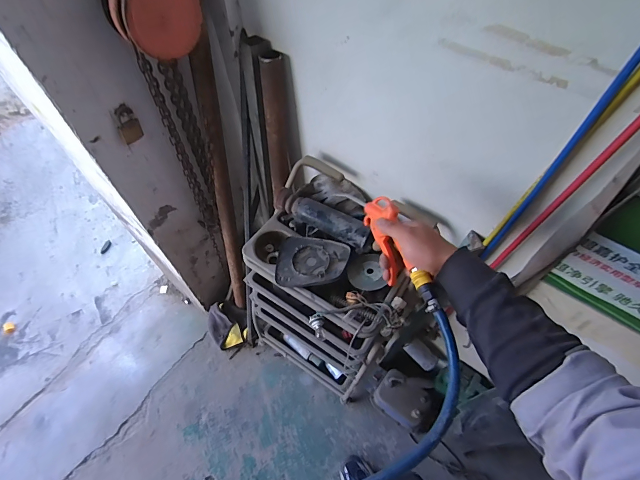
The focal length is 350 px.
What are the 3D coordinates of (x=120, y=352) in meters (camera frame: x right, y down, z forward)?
(-0.824, 0.466, 1.436)

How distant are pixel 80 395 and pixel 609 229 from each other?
5.602 ft

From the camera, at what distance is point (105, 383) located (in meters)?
1.367

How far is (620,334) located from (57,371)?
184.0 cm

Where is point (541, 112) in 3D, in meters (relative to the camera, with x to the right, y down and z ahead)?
(0.316, -0.182, 0.496)

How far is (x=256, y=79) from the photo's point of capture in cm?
75.2

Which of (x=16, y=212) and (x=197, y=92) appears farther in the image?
(x=16, y=212)

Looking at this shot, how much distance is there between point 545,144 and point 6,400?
1.951m

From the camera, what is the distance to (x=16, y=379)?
140.8 cm

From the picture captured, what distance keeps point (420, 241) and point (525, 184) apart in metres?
0.256

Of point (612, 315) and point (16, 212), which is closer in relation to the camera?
point (612, 315)

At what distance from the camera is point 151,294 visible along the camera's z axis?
1.583 metres

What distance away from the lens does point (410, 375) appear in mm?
1237

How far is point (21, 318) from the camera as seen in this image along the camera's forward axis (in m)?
1.553

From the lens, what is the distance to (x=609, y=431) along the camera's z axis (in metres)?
0.292

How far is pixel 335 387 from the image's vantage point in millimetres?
1239

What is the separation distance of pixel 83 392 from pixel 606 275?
168.6 centimetres

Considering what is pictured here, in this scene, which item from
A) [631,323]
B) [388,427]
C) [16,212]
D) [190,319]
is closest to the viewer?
[631,323]

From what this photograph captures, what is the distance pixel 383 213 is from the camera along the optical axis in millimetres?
547

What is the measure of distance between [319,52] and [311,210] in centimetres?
32.9

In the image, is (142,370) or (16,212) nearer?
(142,370)

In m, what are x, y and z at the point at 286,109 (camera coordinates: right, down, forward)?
(-0.079, -0.310, 0.825)

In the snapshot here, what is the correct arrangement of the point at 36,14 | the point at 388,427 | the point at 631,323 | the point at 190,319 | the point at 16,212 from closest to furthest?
the point at 36,14
the point at 631,323
the point at 388,427
the point at 190,319
the point at 16,212
